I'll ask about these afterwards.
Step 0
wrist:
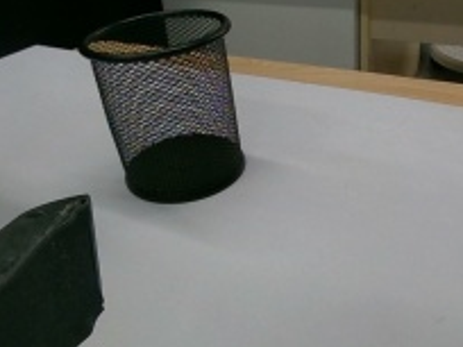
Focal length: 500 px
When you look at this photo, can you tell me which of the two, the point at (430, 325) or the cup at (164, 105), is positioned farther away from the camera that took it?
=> The cup at (164, 105)
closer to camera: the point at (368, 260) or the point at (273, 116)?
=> The point at (368, 260)
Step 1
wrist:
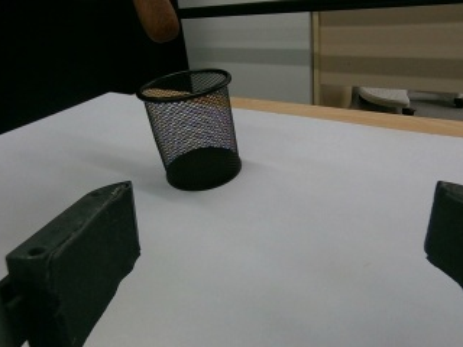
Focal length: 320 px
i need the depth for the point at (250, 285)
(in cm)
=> About 21.2 cm
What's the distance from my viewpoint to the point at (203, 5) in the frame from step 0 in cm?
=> About 175.3 cm
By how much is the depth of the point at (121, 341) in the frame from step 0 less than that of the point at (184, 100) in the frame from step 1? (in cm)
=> 4.3 cm
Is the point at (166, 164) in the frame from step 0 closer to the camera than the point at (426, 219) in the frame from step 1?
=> No
